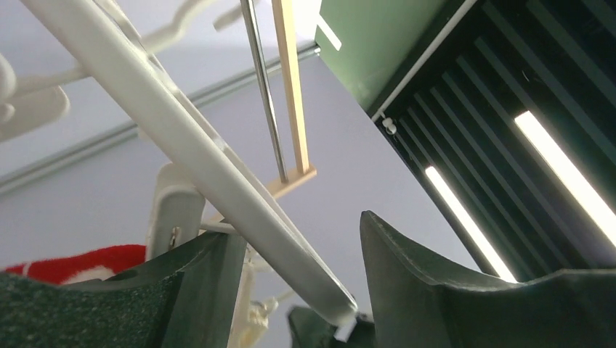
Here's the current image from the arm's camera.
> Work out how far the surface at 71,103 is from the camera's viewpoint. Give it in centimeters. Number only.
58.9
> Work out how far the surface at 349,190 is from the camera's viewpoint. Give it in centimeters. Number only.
80.1
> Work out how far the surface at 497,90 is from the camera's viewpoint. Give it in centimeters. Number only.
211.5
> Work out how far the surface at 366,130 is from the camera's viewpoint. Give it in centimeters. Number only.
86.3
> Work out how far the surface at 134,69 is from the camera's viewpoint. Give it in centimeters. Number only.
8.3
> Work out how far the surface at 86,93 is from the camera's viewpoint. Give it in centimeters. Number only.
59.1
